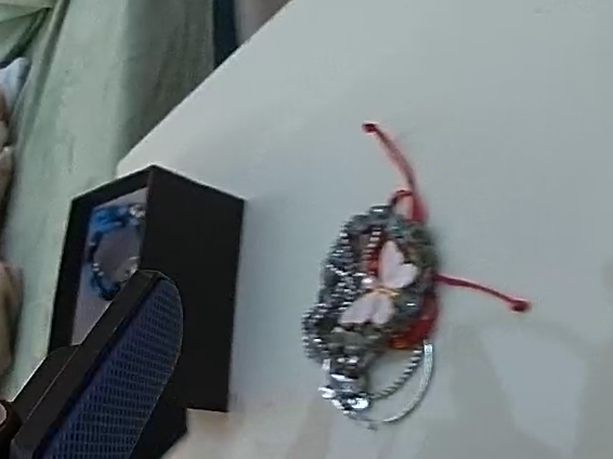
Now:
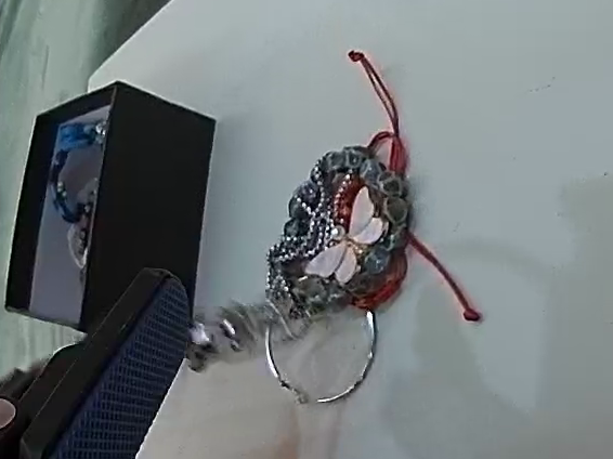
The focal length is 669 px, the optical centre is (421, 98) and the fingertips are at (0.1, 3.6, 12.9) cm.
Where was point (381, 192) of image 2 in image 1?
[407, 240]
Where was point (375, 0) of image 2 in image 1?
[392, 77]
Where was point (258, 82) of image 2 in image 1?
[285, 161]
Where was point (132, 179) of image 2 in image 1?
[168, 257]
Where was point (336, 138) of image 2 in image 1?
[359, 205]
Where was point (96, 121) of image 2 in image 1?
[131, 204]
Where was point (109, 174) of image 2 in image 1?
[147, 253]
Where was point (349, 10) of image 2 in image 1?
[369, 87]
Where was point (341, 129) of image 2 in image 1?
[363, 199]
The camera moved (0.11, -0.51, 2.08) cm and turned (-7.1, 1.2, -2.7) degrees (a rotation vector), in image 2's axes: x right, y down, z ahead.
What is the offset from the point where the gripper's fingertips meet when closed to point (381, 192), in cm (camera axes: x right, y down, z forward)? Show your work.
Match in image 1: (407, 240)
Lens distortion: too large to triangulate
Estimated depth ≈ 23.3 cm
Right of the camera = (x − centre x) × depth ÷ focal length = (381 − 421) × 23.3 ÷ 669 = -1.4 cm
Down from the camera = (y − centre y) × depth ÷ focal length = (192 − 98) × 23.3 ÷ 669 = 3.3 cm
From the fingertips = (right, down, depth) − fingertips = (-1.4, 3.3, 23.3) − (0.1, 3.6, 12.9) = (-1.5, -0.3, 10.4) cm
Between the fingers? no
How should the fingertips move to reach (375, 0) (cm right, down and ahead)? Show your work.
Match in image 1: (392, 77)
Lens distortion: small
Corrected for the turn = (392, 77) rotated by (7.1, -1.2, 2.7) degrees = (381, -8)
Shift in y = -8 − 0 = -8 px, too small to triangulate
Estimated depth ≈ 27.6 cm
Right of the camera = (x − centre x) × depth ÷ focal length = (375 − 421) × 27.6 ÷ 669 = -1.9 cm
Down from the camera = (y − centre y) × depth ÷ focal length = (0 − 98) × 27.6 ÷ 669 = -4.0 cm
From the fingertips = (right, down, depth) − fingertips = (-1.9, -4.0, 27.6) − (0.1, 3.6, 12.9) = (-2.0, -7.6, 14.7) cm
Between the fingers? no
